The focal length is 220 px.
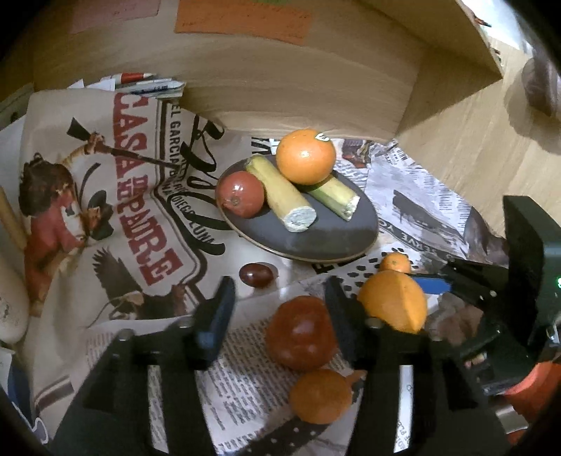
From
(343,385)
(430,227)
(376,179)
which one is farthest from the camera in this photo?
(376,179)

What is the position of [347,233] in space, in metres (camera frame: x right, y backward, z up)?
(0.075, -0.234, -0.008)

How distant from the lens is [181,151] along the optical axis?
22.0 centimetres

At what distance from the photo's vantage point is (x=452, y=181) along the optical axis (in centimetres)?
35.1

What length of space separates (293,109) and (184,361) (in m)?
0.39

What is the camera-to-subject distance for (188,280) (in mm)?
163

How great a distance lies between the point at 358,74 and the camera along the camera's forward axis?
12.85 inches

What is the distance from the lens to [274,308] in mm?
163

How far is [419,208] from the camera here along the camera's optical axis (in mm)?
335

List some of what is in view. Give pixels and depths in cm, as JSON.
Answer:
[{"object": "red-brown fruit", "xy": [300, 333], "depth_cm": 11.1}, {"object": "wooden wall", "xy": [280, 87], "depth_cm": 30.9}, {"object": "small orange", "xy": [321, 396], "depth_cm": 8.8}]

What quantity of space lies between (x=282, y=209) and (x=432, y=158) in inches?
16.35

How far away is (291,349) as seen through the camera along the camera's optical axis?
108mm

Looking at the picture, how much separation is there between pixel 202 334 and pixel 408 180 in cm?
50.0

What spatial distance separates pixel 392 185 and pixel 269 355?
0.37 metres

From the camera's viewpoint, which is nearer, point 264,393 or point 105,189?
point 264,393

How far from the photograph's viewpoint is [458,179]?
336mm

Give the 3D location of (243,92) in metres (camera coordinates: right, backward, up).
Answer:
(-0.059, -0.294, 0.214)

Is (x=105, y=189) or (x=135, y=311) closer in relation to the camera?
(x=135, y=311)
